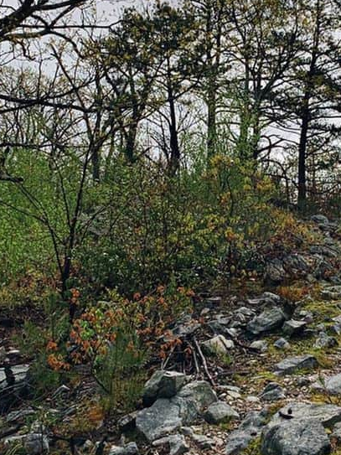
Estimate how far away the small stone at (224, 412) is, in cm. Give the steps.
Edge pixels: (203, 414), (239, 414)
Physical span ≈ 28.5 cm
Span in the image = 239 - 203 = 36 px
Focal length ≈ 630 px
Distance from the camera = focal length × physical span / span in the image = 630 × 28.5 / 36 = 498.8 cm
